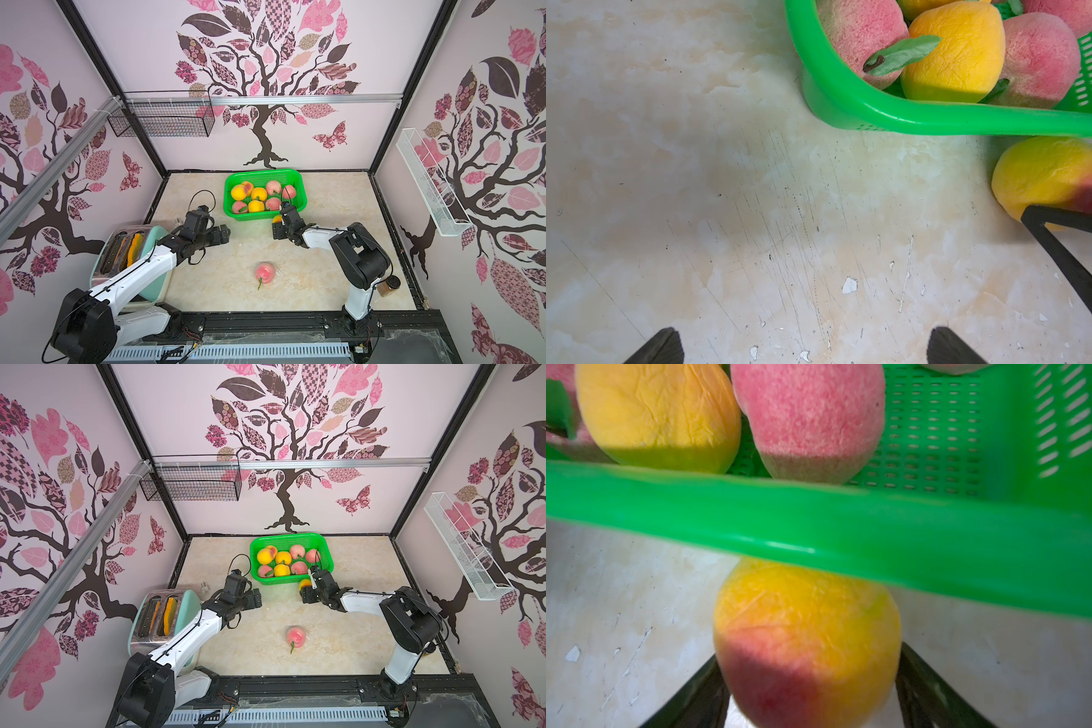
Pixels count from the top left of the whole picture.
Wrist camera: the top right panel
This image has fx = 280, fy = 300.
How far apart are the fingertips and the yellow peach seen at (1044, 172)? 24.0 cm
